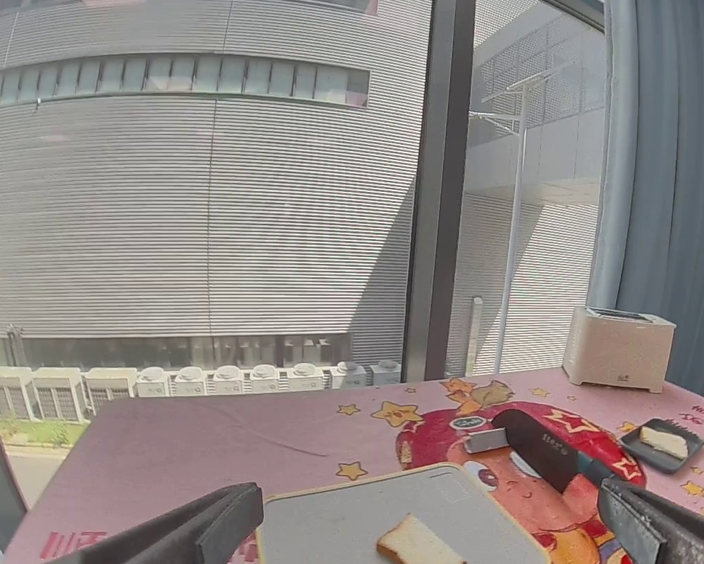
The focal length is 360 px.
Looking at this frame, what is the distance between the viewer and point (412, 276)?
3.482ft

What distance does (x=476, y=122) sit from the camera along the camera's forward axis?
97.0cm

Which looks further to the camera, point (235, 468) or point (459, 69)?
point (459, 69)

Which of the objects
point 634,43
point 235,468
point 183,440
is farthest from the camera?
point 634,43

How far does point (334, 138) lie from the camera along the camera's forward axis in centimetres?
94.8

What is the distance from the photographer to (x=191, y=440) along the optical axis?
466 mm

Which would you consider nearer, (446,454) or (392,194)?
(446,454)

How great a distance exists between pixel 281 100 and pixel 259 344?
649 millimetres

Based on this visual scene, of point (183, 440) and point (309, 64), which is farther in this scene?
point (309, 64)

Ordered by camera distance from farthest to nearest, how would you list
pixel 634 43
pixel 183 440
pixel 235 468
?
pixel 634 43
pixel 183 440
pixel 235 468

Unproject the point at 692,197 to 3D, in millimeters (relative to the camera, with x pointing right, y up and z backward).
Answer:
(1284, 366, -1011)

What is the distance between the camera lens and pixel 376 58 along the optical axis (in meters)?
0.93

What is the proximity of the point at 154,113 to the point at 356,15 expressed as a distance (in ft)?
1.92

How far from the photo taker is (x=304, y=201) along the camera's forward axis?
3.159 feet

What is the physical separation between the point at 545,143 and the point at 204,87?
1.00 meters

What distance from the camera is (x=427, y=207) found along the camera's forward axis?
98.2 cm

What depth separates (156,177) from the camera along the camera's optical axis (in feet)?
2.87

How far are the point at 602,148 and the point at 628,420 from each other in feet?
3.31

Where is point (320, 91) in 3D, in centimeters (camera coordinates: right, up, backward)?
(-9.3, 50.2, -91.5)

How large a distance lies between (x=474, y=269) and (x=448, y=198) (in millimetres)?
243

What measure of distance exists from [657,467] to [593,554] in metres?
0.22

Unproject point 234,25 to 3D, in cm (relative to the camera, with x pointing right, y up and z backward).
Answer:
(-32.5, 66.5, -84.1)

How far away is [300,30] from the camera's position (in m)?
0.87
